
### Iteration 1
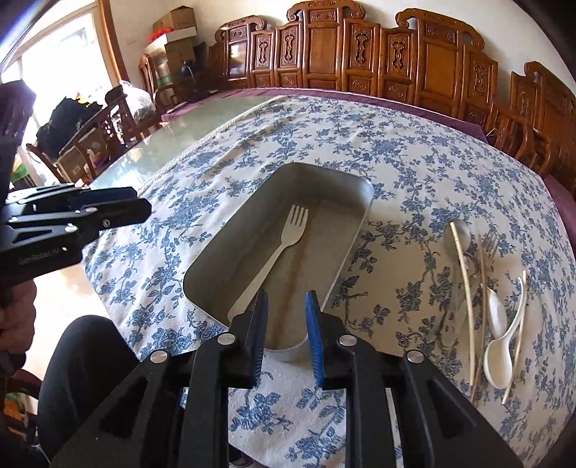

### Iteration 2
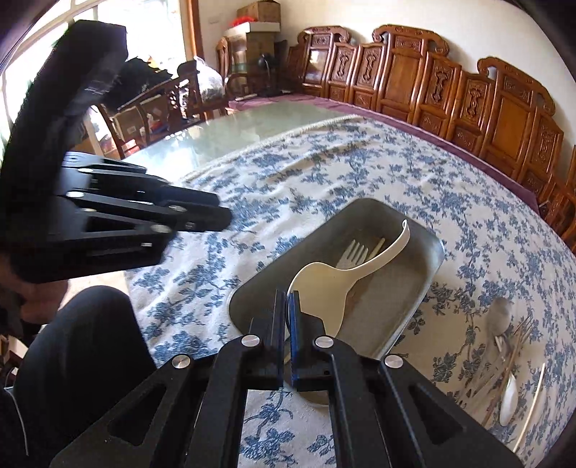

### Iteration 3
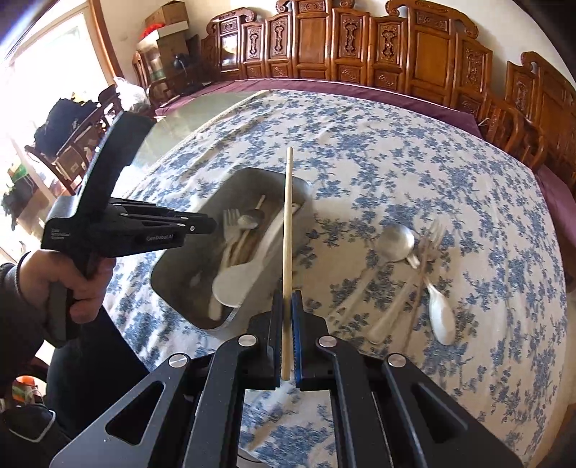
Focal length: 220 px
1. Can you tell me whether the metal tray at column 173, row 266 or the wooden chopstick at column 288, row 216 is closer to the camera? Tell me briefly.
I'd say the wooden chopstick.
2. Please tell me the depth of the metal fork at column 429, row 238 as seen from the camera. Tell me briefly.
About 10.2 inches from the camera.
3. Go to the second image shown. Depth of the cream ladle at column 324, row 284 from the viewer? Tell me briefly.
I'd say 5.9 inches.
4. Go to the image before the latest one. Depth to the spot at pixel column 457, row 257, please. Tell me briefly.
I'd estimate 9.8 inches.
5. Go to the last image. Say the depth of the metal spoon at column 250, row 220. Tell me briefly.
It's 11.9 inches away.
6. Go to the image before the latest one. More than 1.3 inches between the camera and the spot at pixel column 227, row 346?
Yep.
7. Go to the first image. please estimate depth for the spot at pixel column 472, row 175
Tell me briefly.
It's 12.5 inches away.
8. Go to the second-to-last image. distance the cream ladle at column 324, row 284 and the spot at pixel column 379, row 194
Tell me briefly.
Estimated: 10.3 inches.
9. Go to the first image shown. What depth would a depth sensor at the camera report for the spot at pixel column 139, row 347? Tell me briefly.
The spot at pixel column 139, row 347 sits about 7.6 inches away.
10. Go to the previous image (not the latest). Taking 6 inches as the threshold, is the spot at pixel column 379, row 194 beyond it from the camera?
Yep.
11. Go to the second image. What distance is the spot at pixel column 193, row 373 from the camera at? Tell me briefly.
2.4 inches.
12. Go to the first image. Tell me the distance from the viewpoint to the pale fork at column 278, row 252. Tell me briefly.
9.8 inches.
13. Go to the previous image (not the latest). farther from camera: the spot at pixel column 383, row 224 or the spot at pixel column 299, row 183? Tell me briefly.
The spot at pixel column 299, row 183 is deeper.
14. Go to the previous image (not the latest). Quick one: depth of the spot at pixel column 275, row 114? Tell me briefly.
Maybe 27.2 inches.
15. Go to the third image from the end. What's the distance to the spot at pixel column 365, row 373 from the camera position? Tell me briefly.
It's roughly 2.3 inches from the lens.
